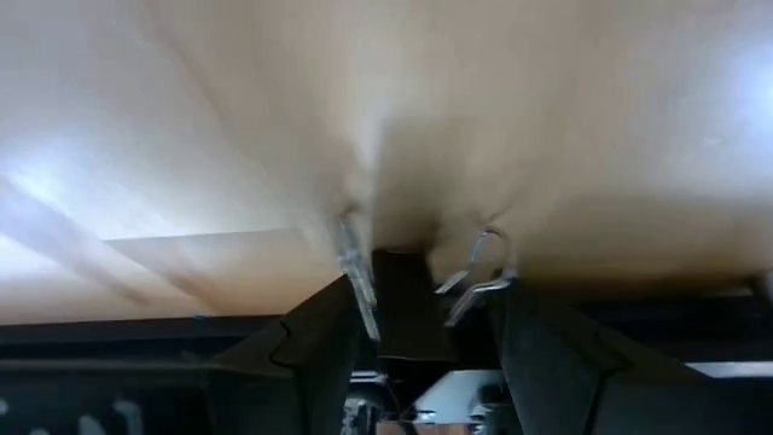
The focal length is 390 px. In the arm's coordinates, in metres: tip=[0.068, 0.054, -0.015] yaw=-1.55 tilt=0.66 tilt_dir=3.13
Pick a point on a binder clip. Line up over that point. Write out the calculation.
Binder clip: pixel (411, 317)
Where the gripper would land: (425, 290)
Gap right in the picture ≈ -0.005 m
Gap up in the picture ≈ 0.024 m (as if seen from straight overhead; perspective puts the point's pixel below the landing spot)
Picture right, in the arm's axes = (cos(yaw), sin(yaw)) = (cos(-1.55), sin(-1.55)) = (0.021, -1.000)
Picture up, in the arm's axes = (-sin(yaw), cos(yaw)) = (1.000, 0.021)
Move = gap right * picture right + gap up * picture up = -0.005 * (0.021, -1.000) + 0.024 * (1.000, 0.021) = (0.024, 0.006) m
Goal = tip + move = (0.068, 0.054) + (0.024, 0.006) = (0.092, 0.060) m
Distance to move = sqrt(0.024^2 + 0.006^2) = 0.025 m
Lined up already (within 0.02 m)? 0.025 >= 0.02, so no
